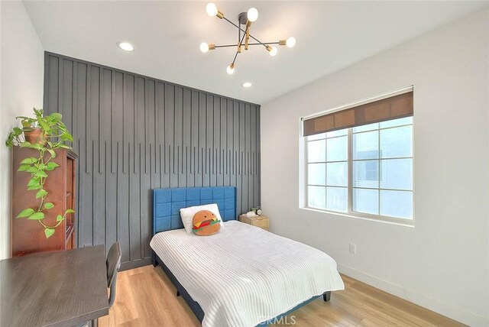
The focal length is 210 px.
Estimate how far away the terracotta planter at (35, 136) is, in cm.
154.3
